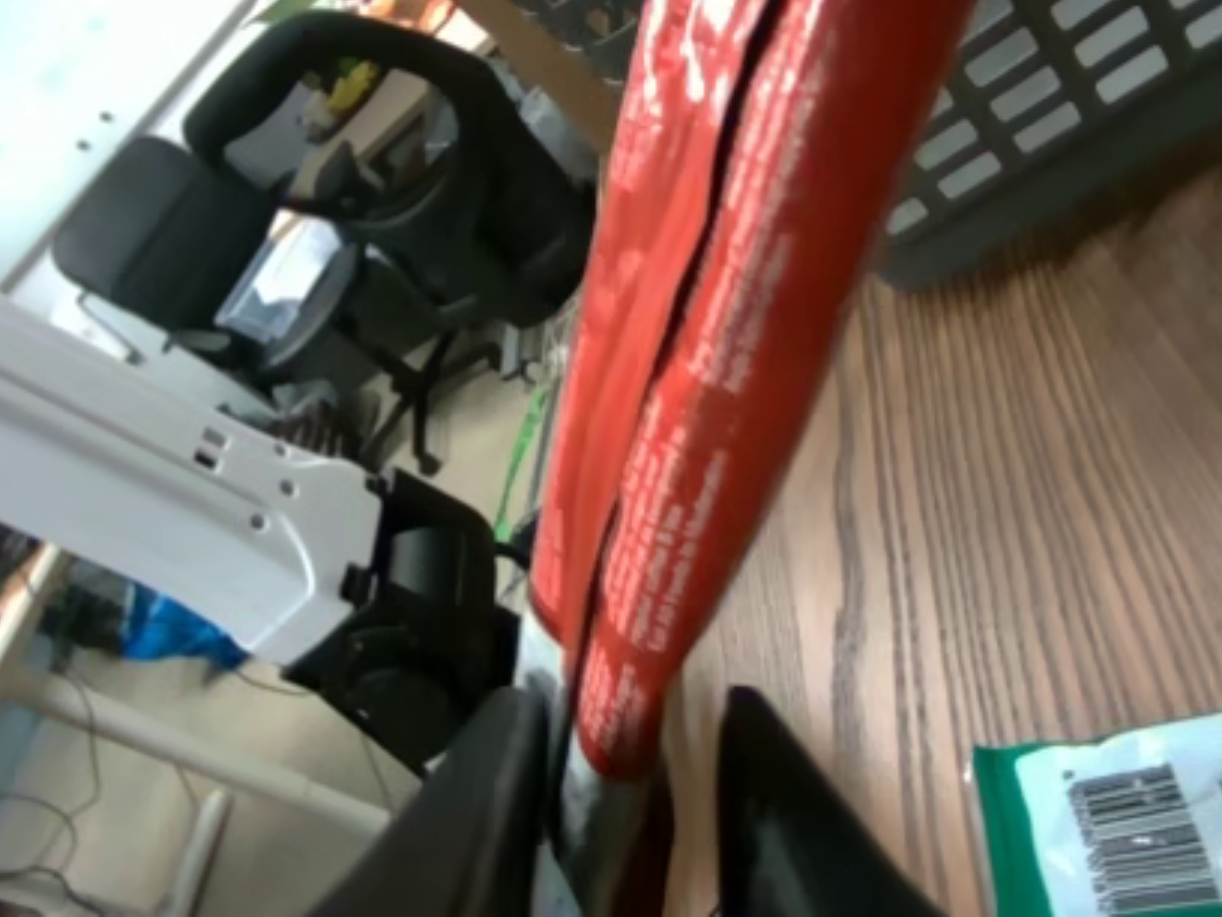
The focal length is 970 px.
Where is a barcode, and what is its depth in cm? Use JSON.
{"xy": [1148, 852], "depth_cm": 26.9}
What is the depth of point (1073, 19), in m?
0.370
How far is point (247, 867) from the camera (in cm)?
203.7
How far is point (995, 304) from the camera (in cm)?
44.1
